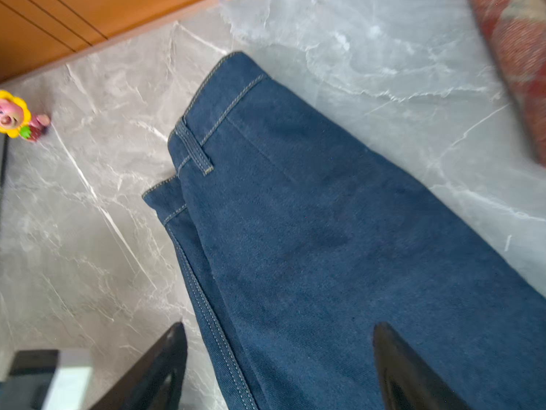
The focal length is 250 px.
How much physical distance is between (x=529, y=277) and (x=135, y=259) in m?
0.369

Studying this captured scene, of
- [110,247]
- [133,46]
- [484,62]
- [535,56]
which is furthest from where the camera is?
[133,46]

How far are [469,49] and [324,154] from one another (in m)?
0.152

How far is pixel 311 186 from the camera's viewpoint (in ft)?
0.707

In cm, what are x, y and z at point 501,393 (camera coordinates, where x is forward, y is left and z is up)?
(16.1, -14.9, -11.4)

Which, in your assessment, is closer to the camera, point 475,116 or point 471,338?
point 471,338

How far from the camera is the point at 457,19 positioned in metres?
0.209

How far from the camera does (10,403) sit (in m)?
0.158

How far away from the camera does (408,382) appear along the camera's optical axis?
71mm

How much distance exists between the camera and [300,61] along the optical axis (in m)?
0.255

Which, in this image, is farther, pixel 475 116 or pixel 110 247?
pixel 110 247

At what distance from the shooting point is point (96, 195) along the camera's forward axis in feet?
1.091

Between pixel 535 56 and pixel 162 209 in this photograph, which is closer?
pixel 535 56

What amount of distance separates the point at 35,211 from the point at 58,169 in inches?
2.66

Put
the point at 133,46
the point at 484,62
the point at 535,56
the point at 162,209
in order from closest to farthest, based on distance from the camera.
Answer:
the point at 535,56 → the point at 484,62 → the point at 162,209 → the point at 133,46

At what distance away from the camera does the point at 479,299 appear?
0.170 m

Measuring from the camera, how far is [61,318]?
0.326 metres

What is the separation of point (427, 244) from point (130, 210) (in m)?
0.320

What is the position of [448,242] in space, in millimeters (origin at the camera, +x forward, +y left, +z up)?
(181, -131, -26)

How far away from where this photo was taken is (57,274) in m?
0.339

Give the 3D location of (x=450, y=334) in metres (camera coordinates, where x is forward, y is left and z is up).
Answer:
(0.174, -0.125, -0.085)

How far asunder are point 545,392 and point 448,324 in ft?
0.189

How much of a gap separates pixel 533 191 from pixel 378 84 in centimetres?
14.4
